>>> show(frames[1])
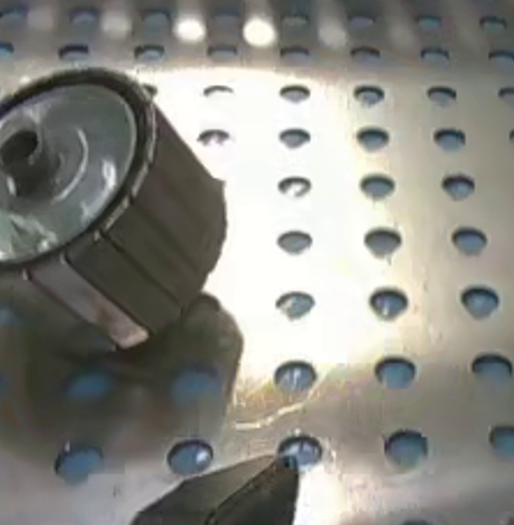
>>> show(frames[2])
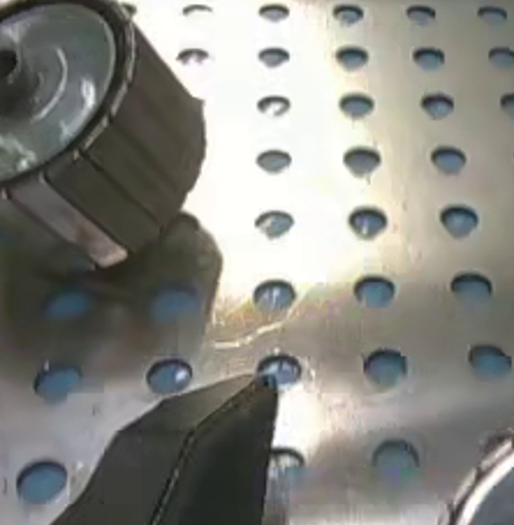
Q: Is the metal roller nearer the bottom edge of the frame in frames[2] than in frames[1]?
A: no
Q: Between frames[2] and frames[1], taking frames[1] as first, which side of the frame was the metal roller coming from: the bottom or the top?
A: the bottom
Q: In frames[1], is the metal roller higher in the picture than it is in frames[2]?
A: no
